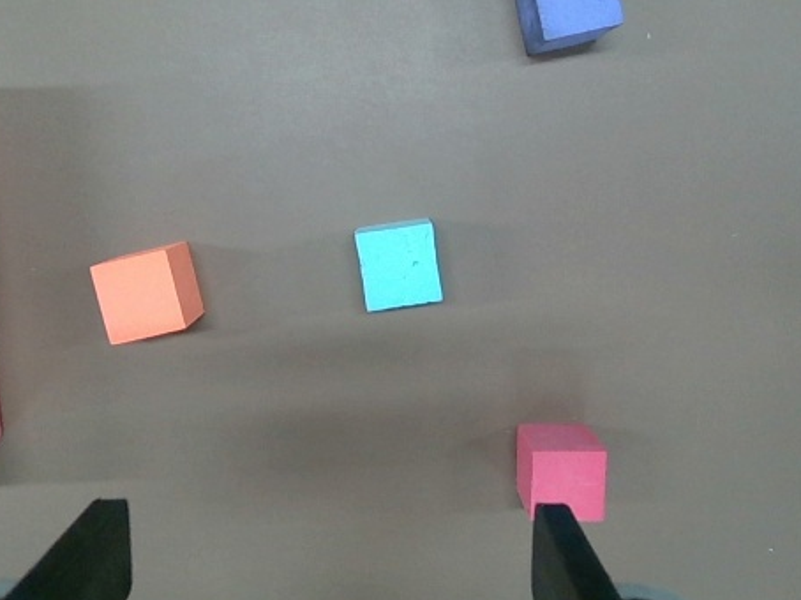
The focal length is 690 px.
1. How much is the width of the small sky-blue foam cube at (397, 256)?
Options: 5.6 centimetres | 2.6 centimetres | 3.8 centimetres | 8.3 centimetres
5.6 centimetres
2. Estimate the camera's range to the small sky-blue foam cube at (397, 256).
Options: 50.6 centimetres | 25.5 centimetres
50.6 centimetres
